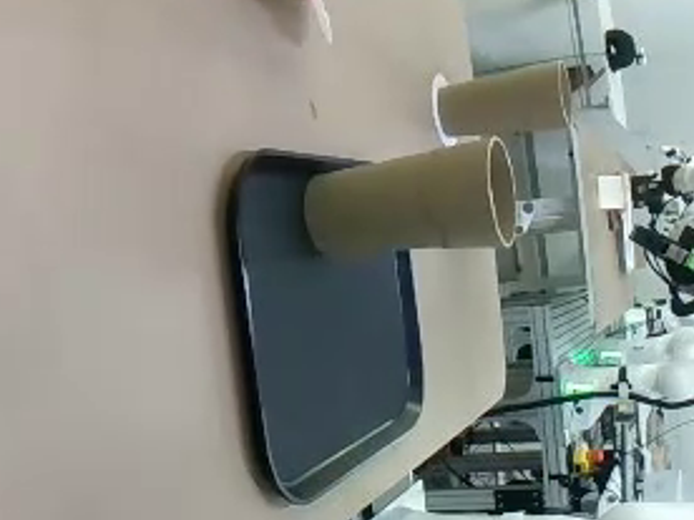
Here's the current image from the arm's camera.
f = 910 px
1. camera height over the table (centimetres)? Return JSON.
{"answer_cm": 31.8}
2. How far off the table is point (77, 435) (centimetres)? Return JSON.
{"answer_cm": 0.0}
